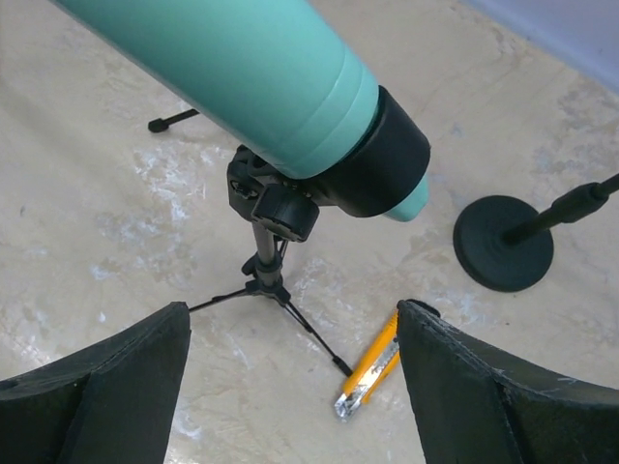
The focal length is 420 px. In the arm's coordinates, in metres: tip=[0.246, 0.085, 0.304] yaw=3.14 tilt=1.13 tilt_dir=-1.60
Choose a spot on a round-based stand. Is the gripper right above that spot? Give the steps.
Round-based stand: at (499, 245)
Going straight down, the gripper lands at: (279, 353)
Offset right in the image ≈ 0.237 m
Offset up in the image ≈ 0.110 m
Image right, in the arm's axes = (cos(yaw), sin(yaw)) = (cos(3.14), sin(3.14)) = (-1.000, 0.002)
Image up, in the arm's axes = (-sin(yaw), cos(yaw)) = (-0.002, -1.000)
Move = offset right * image right + offset up * image up = 0.237 * (-1.000, 0.002) + 0.110 * (-0.002, -1.000) = (-0.237, -0.110) m
Target = tip + move = (0.246, 0.085) + (-0.237, -0.110) = (0.009, -0.025) m
Length of the move = sqrt((-0.237)^2 + (-0.110)^2) = 0.261 m
Lined up (within 0.02 m)? 0.261 >= 0.02, so no
